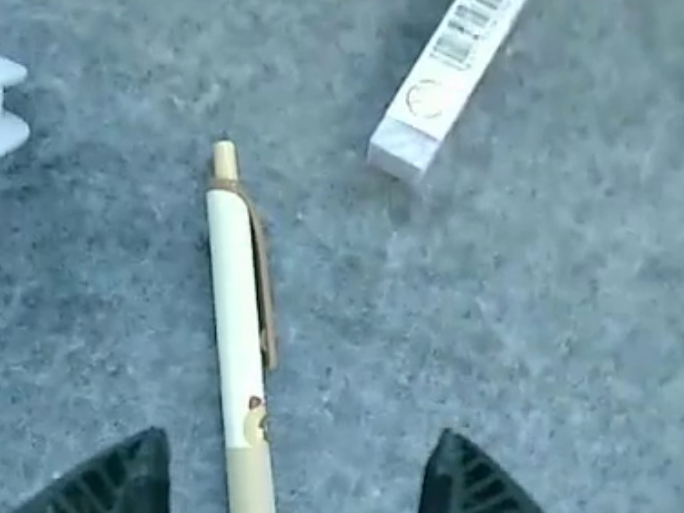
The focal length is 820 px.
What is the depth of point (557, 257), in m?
0.206
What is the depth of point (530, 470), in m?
0.199
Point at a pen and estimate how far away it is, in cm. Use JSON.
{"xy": [235, 408], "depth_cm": 19.6}
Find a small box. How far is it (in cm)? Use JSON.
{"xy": [453, 37], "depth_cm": 19.8}
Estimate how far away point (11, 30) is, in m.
0.223
